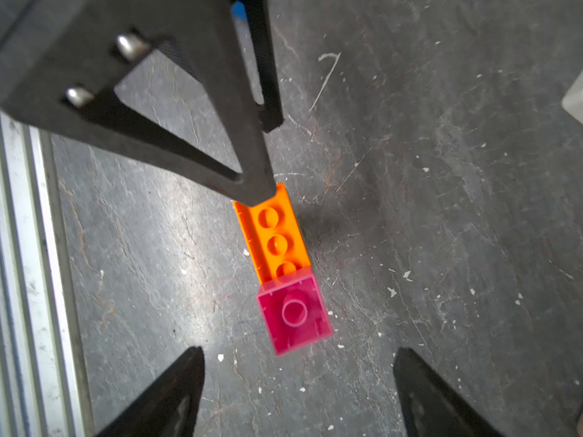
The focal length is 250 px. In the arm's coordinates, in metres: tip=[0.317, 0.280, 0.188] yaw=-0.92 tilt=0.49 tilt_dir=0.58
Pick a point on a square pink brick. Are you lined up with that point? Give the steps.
Square pink brick: at (294, 315)
Going straight down, the gripper lands at: (303, 323)
Error right in the image: about -0.005 m
Error up in the image: about 0.004 m
Image right, in the arm's axes = (cos(yaw), sin(yaw)) = (cos(-0.92), sin(-0.92)) = (0.606, -0.796)
Image up, in the arm's axes = (-sin(yaw), cos(yaw)) = (0.796, 0.606)
Move = error right * image right + error up * image up = -0.005 * (0.606, -0.796) + 0.004 * (0.796, 0.606) = (0.000, 0.006) m
New position = tip + move = (0.317, 0.280) + (0.000, 0.006) = (0.317, 0.286) m
Length of the move = sqrt(0.000^2 + 0.006^2) = 0.006 m
Lined up (within 0.02 m)? 0.006 < 0.02, so yes
